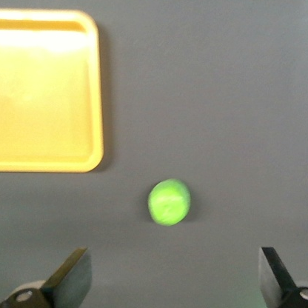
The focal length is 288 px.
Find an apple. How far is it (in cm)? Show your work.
Pixel: (169, 202)
Edge pixels: (169, 179), (169, 226)
Size in pixels = 226 − 179 = 47 px
Actual size ≈ 8.3 cm
Depth = focal length × actual size ÷ size in pixels = 288 × 8.3 ÷ 47 = 50.9 cm
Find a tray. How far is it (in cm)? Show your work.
Pixel: (96, 89)
Edge pixels: (26, 10), (26, 171)
Size in pixels = 171 − 10 = 161 px
Actual size ≈ 27.2 cm
Depth = focal length × actual size ÷ size in pixels = 288 × 27.2 ÷ 161 = 48.7 cm
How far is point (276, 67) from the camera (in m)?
0.51
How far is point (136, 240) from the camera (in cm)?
56.7
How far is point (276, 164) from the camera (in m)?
0.54
